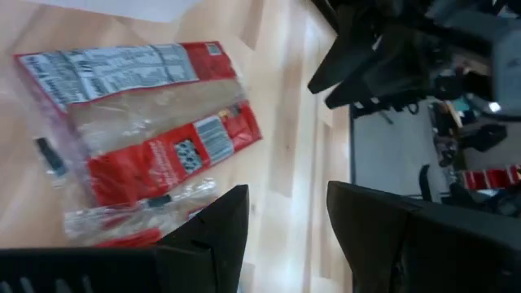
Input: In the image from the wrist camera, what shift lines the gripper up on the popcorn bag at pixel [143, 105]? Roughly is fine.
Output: Left 94 mm, up 21 mm.
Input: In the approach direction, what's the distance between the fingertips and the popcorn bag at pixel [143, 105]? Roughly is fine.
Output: About 87 mm.
